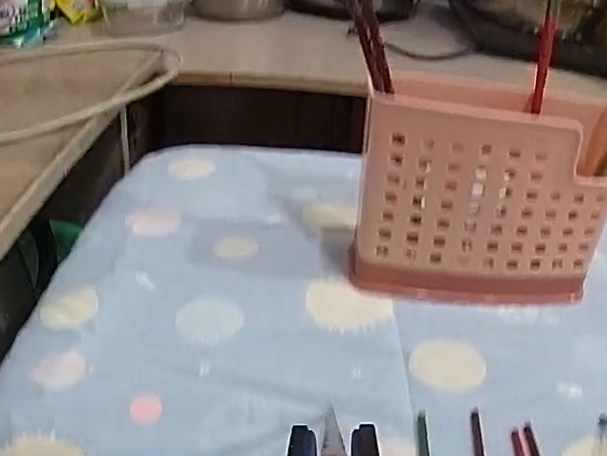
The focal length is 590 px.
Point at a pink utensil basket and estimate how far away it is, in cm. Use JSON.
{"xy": [477, 204], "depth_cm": 38.2}
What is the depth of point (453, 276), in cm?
41.9
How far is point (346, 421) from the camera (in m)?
0.332
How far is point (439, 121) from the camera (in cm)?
35.0
